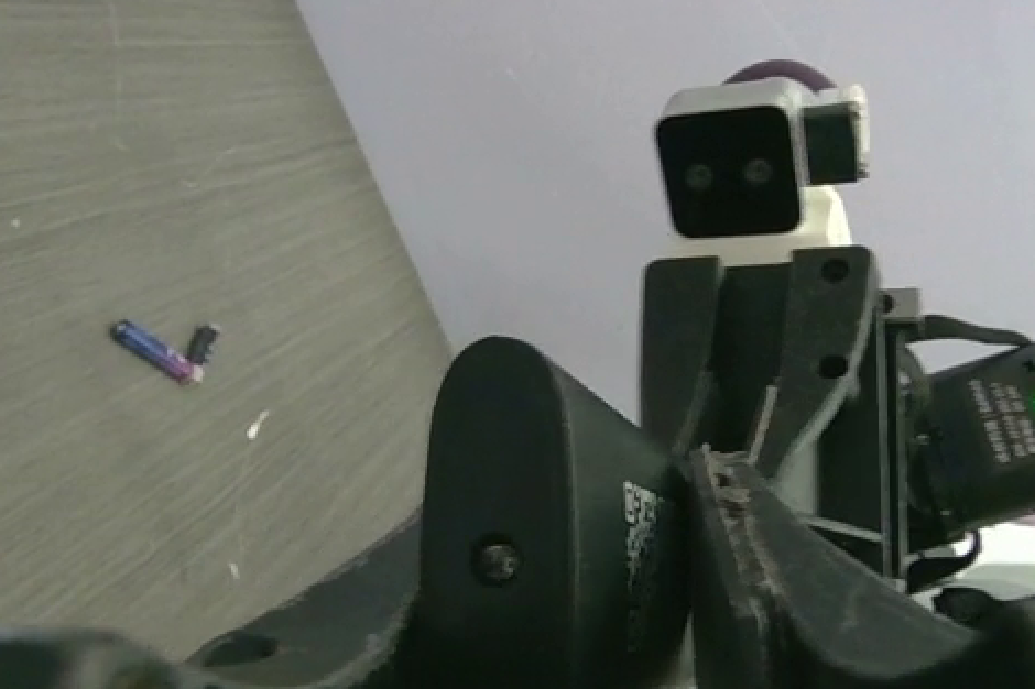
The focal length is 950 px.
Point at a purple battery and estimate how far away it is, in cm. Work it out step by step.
Pixel: (126, 331)
Edges: (113, 324), (199, 381)
Size in pixels = √((199 - 113)² + (381 - 324)²) = 103 px
Real size ≈ 5.2 cm
Distance from the camera = focal length · real size / size in pixels = 950 · 5.2 / 103 = 48.0 cm
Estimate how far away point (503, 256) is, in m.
0.824
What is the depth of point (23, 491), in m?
0.385
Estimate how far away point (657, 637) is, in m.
0.110
